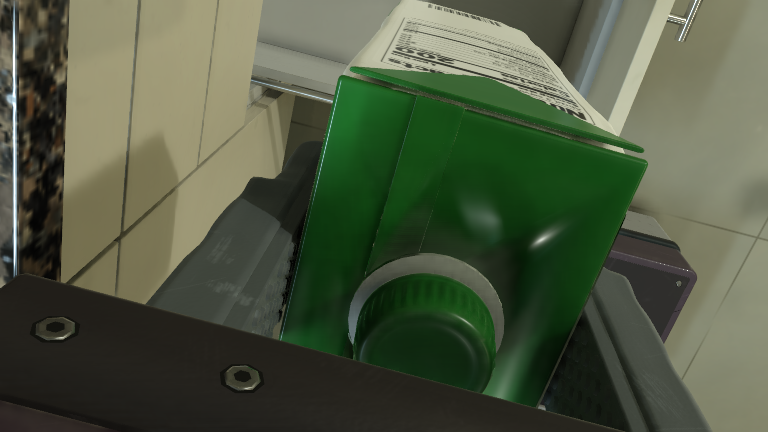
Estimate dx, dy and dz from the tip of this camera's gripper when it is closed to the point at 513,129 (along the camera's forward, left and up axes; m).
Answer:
(-0.075, -0.009, 0.014)

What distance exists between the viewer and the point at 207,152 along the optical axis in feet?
1.930

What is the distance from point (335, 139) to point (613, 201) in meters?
0.052

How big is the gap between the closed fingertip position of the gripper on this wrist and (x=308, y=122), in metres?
0.994

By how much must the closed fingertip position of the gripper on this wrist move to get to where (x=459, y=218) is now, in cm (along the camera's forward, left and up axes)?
(-6.7, -0.1, -0.2)

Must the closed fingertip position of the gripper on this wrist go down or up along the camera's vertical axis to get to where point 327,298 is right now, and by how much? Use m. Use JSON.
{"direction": "down", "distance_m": 0.018}

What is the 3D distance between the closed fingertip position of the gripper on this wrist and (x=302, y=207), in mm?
57

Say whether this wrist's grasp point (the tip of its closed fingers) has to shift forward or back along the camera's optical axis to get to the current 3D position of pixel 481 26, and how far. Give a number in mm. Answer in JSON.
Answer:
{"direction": "forward", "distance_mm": 50}

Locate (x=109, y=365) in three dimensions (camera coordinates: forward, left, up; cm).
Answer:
(6.5, 2.8, -1.5)

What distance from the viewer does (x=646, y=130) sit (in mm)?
1104

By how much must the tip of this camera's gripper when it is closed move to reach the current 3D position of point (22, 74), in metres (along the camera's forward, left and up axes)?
(0.026, 0.136, 0.046)

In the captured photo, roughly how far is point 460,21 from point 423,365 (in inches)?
6.09

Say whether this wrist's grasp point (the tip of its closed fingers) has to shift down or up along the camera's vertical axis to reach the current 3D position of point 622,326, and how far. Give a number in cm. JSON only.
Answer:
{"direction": "down", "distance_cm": 2.3}

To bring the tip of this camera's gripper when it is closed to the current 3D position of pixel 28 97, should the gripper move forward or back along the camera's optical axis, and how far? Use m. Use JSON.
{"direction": "forward", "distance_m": 0.033}

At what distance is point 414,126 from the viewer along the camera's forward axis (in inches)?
4.35

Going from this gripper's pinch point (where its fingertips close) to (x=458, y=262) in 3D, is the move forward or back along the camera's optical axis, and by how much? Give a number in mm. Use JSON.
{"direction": "back", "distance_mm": 65}

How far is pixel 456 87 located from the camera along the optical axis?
0.380 feet

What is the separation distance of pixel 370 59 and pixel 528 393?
0.077m

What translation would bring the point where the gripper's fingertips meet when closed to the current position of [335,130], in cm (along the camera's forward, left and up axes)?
(-7.2, 2.2, 1.4)

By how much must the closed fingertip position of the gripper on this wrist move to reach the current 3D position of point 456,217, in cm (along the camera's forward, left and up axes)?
(-6.8, 0.0, -0.2)
